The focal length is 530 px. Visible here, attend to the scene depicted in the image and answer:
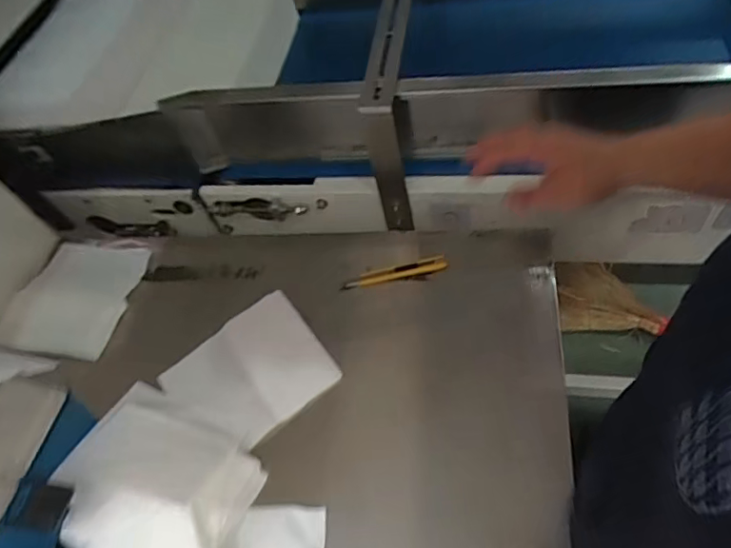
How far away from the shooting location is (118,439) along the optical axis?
0.58 m

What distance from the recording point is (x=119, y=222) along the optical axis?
90.6cm

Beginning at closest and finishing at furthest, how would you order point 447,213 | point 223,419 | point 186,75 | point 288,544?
point 288,544 → point 223,419 → point 447,213 → point 186,75

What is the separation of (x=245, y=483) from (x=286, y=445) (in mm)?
54

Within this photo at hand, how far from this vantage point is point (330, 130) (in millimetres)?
684

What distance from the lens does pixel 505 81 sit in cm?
59.3

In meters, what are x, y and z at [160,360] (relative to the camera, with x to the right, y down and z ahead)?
(-0.261, 0.110, 0.699)

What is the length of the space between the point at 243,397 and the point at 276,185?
0.32 metres

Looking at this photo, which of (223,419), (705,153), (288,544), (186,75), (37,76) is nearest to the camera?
(705,153)

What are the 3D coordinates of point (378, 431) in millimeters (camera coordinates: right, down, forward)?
(14, 167, 567)

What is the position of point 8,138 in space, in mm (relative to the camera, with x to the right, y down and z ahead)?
(-532, -202, 829)

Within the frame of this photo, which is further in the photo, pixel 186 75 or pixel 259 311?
pixel 186 75

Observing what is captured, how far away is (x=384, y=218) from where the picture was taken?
2.552ft

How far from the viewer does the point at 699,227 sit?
2.308 feet

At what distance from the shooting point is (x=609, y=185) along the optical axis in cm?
44.9

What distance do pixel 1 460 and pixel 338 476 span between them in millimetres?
300

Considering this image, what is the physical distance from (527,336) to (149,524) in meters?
0.43

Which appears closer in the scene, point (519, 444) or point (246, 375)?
point (519, 444)

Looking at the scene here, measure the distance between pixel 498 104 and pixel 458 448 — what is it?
1.282 feet

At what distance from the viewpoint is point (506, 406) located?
569 mm

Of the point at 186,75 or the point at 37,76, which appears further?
the point at 186,75

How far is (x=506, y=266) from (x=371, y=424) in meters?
0.26

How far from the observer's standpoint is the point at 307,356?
63.2 centimetres
